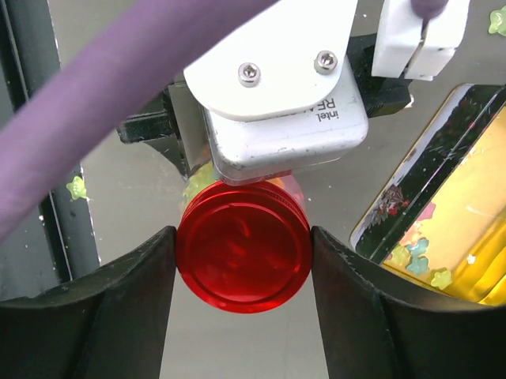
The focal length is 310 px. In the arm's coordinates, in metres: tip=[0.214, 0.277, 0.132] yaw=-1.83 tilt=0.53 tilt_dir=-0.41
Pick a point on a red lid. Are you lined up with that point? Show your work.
Red lid: at (245, 253)
Spot straight below the gripper: (245, 234)
Gap right in the image ≈ -0.001 m
Gap up in the image ≈ -0.003 m
Image right, in the arm's axes = (cos(yaw), sin(yaw)) = (cos(-1.83), sin(-1.83)) = (-0.256, -0.967)
Image up, in the arm's axes = (-sin(yaw), cos(yaw)) = (0.967, -0.256)
Move = gap right * image right + gap up * image up = -0.001 * (-0.256, -0.967) + (-0.003) * (0.967, -0.256) = (-0.003, 0.002) m
Target = tip + move = (0.214, 0.277) + (-0.003, 0.002) = (0.211, 0.279) m
Distance to move = sqrt((-0.003)^2 + 0.002^2) = 0.004 m
Lined up (within 0.02 m)? 0.004 < 0.02, so yes
